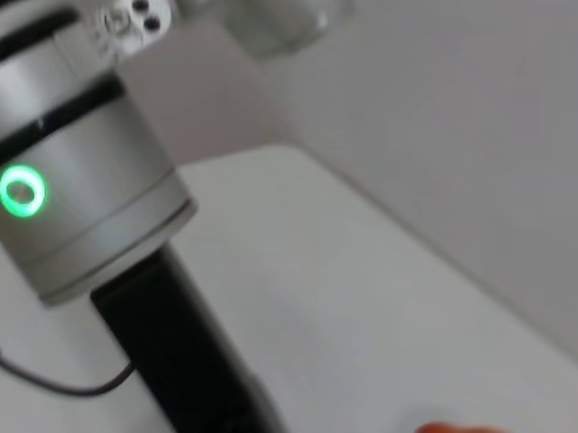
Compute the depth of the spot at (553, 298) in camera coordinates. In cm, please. The depth is 50.0 cm.
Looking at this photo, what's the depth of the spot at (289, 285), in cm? Roughly 57.7 cm.
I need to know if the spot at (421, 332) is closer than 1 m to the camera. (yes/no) Yes.
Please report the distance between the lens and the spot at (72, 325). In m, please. 0.529 m or so.
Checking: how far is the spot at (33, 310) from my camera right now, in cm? The camera is 54.1 cm from the spot at (33, 310).
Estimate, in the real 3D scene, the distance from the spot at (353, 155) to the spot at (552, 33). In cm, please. I'd say 22.5 cm.
